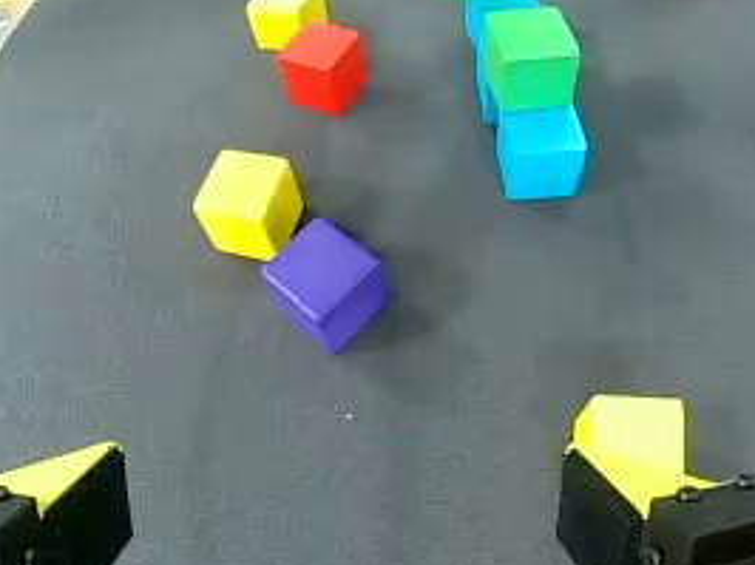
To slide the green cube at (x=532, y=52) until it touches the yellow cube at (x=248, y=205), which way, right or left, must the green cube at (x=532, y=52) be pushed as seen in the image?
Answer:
left
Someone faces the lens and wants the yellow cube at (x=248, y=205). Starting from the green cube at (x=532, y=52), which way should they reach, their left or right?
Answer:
right
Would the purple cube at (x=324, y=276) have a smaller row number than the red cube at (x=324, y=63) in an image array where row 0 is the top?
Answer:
no
